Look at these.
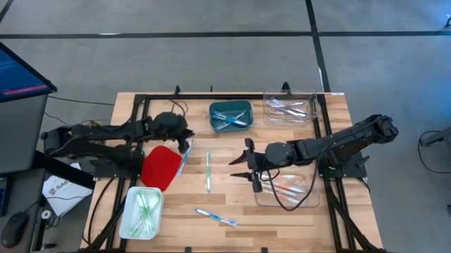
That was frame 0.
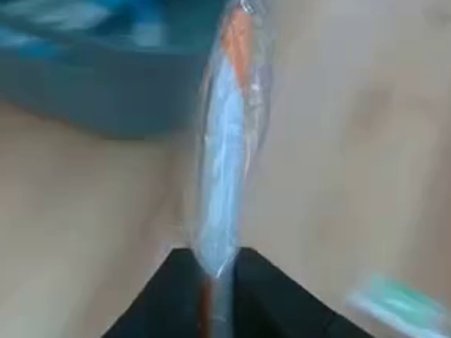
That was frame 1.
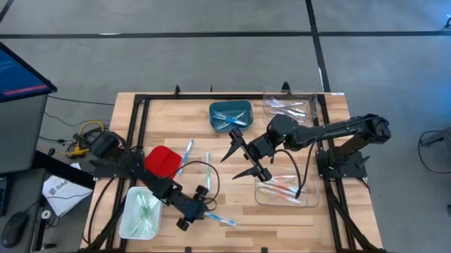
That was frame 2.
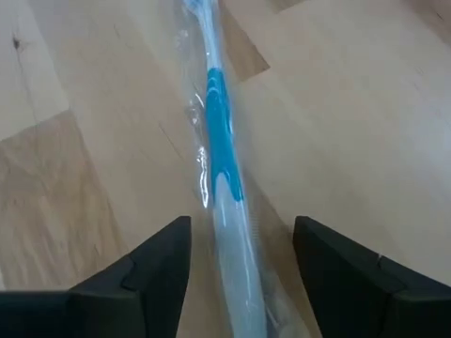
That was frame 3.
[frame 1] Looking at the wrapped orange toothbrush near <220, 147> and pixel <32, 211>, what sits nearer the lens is the wrapped orange toothbrush near <220, 147>.
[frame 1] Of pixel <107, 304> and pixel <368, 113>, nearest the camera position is pixel <107, 304>.
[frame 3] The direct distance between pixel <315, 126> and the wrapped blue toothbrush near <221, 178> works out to 1.8 inches.
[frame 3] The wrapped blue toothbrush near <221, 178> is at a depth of 4.6 inches.
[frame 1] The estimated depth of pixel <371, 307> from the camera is 9.0 inches.
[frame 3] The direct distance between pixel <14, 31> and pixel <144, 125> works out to 3.6 inches.
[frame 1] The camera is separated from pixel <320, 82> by 11.4 inches.
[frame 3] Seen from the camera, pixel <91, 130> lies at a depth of 5.2 inches.
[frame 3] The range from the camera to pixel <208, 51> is 5.6 inches.
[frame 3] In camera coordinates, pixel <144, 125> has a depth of 5.2 inches.
